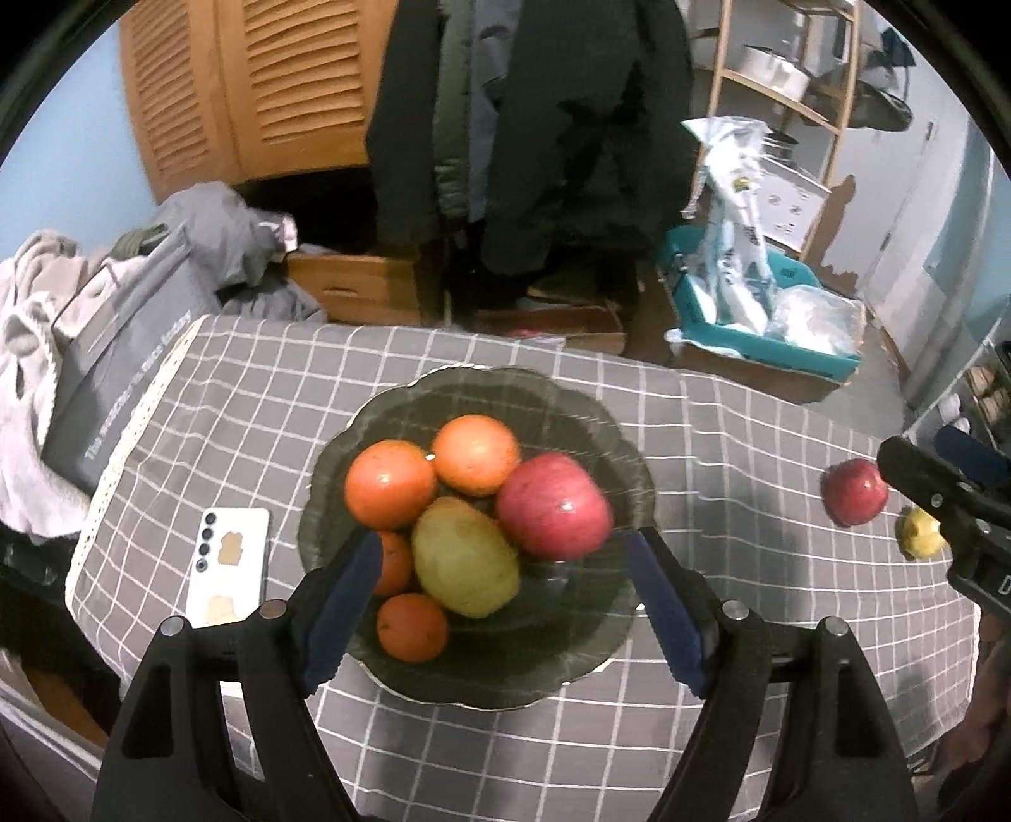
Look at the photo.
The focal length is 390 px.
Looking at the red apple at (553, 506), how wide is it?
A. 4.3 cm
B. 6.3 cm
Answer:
B.
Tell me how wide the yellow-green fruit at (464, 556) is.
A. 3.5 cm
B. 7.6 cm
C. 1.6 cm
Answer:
B.
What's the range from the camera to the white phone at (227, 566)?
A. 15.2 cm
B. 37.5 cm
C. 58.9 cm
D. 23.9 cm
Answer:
D.
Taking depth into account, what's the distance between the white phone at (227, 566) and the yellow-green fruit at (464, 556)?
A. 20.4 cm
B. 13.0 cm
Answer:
A.
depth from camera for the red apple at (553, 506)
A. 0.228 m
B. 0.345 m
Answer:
A.
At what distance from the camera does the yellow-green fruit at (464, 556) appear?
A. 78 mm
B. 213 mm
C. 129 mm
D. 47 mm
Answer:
B.
